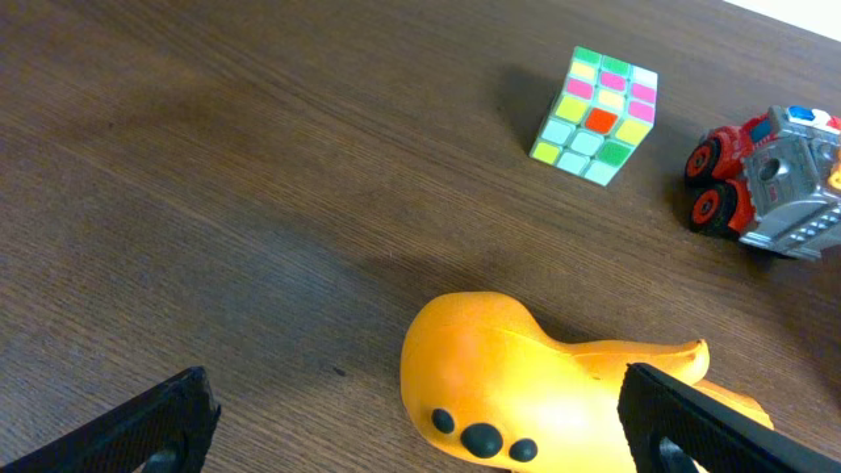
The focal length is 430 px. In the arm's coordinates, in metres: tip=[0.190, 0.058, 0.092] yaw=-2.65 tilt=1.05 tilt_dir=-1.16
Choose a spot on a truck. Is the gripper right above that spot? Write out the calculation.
Truck: pixel (775, 180)
Going straight down, the gripper lands at: (383, 451)
Error right in the image ~ 0.201 m
Error up in the image ~ 0.131 m
Image right, in the arm's axes = (cos(yaw), sin(yaw)) = (cos(-2.65), sin(-2.65)) = (-0.882, -0.472)
Image up, in the arm's axes = (-sin(yaw), cos(yaw)) = (0.472, -0.882)
Move = error right * image right + error up * image up = 0.201 * (-0.882, -0.472) + 0.131 * (0.472, -0.882) = (-0.115, -0.210) m
Target = tip + move = (0.190, 0.058) + (-0.115, -0.210) = (0.075, -0.152) m
Distance to move = sqrt((-0.115)**2 + (-0.210)**2) = 0.239 m
Lined up (within 0.02 m)? 0.239 >= 0.02, so no
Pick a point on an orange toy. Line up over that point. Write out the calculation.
Orange toy: pixel (552, 386)
Going straight down, the gripper lands at: (383, 451)
Error right in the image ~ 0.053 m
Error up in the image ~ 0.014 m
Image right, in the arm's axes = (cos(yaw), sin(yaw)) = (cos(-2.65), sin(-2.65)) = (-0.882, -0.472)
Image up, in the arm's axes = (-sin(yaw), cos(yaw)) = (0.472, -0.882)
Move = error right * image right + error up * image up = 0.053 * (-0.882, -0.472) + 0.014 * (0.472, -0.882) = (-0.040, -0.037) m
Target = tip + move = (0.190, 0.058) + (-0.040, -0.037) = (0.150, 0.021) m
Distance to move = sqrt((-0.040)**2 + (-0.037)**2) = 0.054 m
Lined up already (within 0.02 m)? 0.054 >= 0.02, so no
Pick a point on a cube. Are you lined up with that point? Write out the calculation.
Cube: pixel (597, 117)
Going straight down, the gripper lands at: (383, 451)
Error right in the image ~ 0.112 m
Error up in the image ~ 0.175 m
Image right, in the arm's axes = (cos(yaw), sin(yaw)) = (cos(-2.65), sin(-2.65)) = (-0.882, -0.472)
Image up, in the arm's axes = (-sin(yaw), cos(yaw)) = (0.472, -0.882)
Move = error right * image right + error up * image up = 0.112 * (-0.882, -0.472) + 0.175 * (0.472, -0.882) = (-0.016, -0.207) m
Target = tip + move = (0.190, 0.058) + (-0.016, -0.207) = (0.174, -0.149) m
Distance to move = sqrt((-0.016)**2 + (-0.207)**2) = 0.208 m
Lined up (within 0.02 m)? 0.208 >= 0.02, so no
